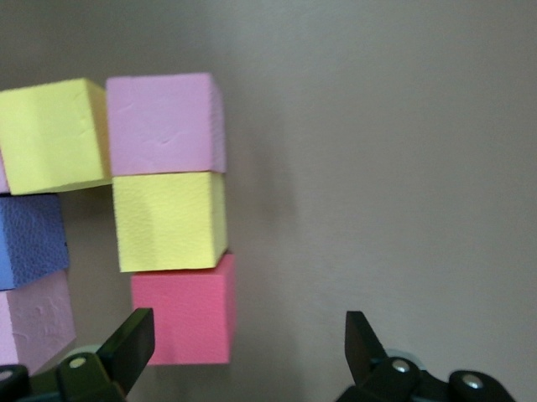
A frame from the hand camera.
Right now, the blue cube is 16.8 cm from the gripper tips.
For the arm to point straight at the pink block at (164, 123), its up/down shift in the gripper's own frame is 10.8 cm up.
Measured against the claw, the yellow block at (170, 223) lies left.
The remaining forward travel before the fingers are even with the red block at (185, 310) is 3.9 cm.
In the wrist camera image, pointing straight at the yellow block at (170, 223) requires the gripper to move up.
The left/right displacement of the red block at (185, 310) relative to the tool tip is 4.4 cm to the left.
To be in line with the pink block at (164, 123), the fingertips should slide 5.4 cm to the left.
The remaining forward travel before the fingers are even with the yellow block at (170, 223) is 3.8 cm.
